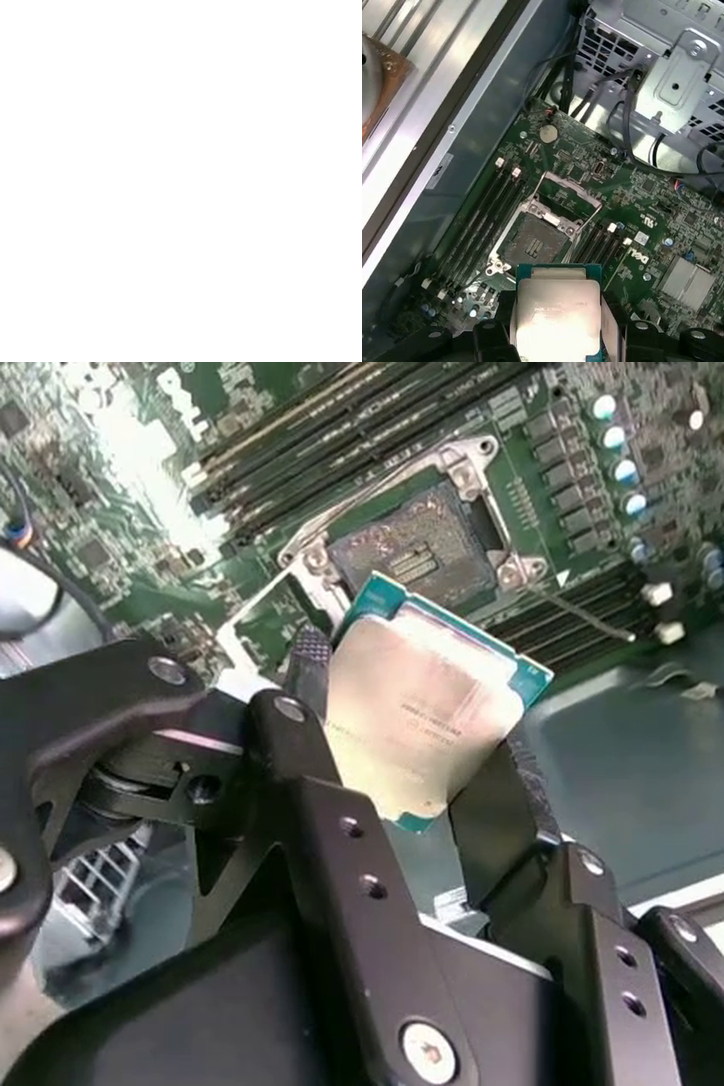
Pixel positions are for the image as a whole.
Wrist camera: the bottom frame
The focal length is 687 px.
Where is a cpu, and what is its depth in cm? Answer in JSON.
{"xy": [416, 714], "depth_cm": 14.5}
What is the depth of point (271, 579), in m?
0.306
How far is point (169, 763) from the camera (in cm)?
10.2
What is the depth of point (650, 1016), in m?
0.085
